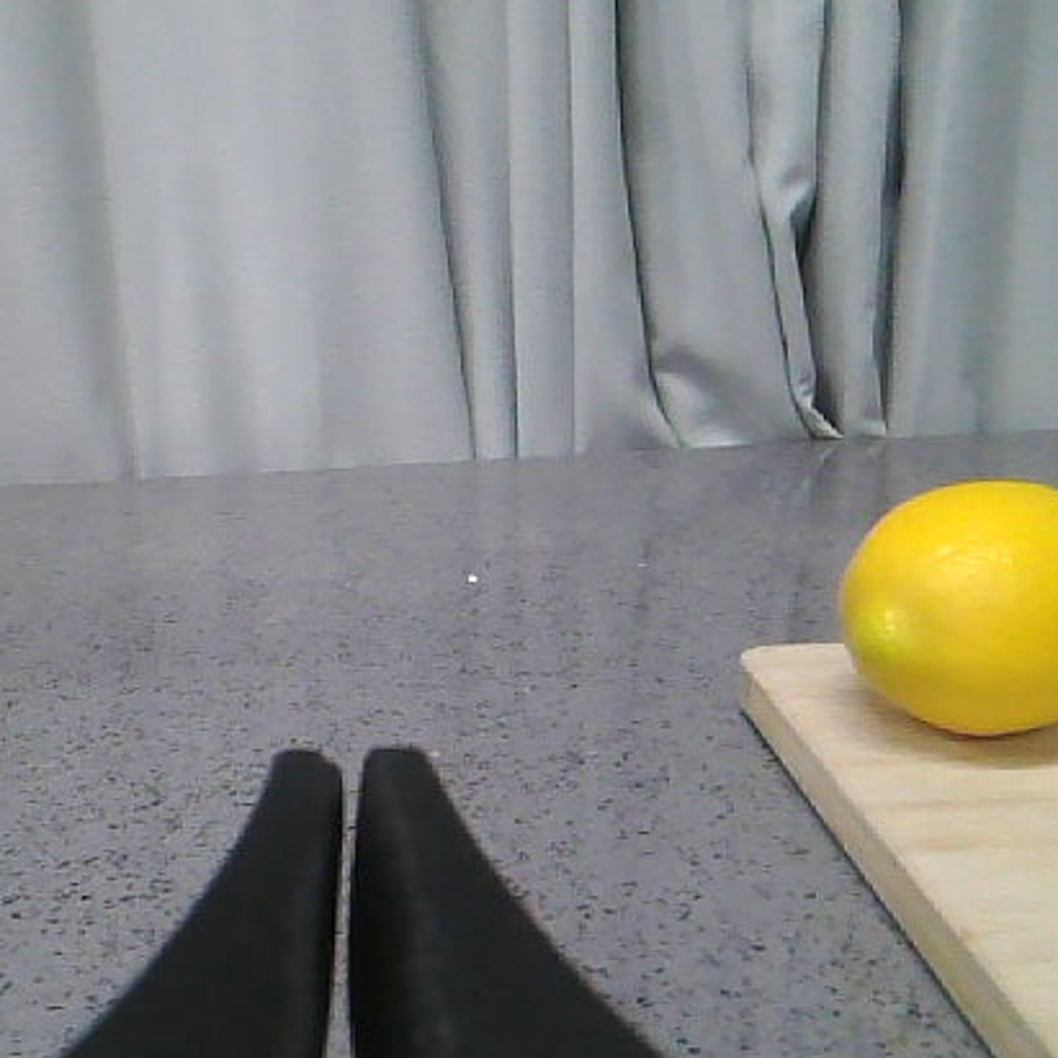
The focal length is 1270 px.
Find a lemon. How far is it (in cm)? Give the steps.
Position in the image: (1000, 595)
Endpoints: (973, 483), (1022, 730)
Apparent span = sqrt((1022 - 973)**2 + (730 - 483)**2) = 252 px
Actual span ~ 6.3 cm
Depth = focal length * actual span / apparent span = 1270 * 6.3 / 252 = 31.8 cm
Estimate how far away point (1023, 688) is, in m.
0.306
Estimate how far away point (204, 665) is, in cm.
45.7
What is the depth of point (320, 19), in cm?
66.6
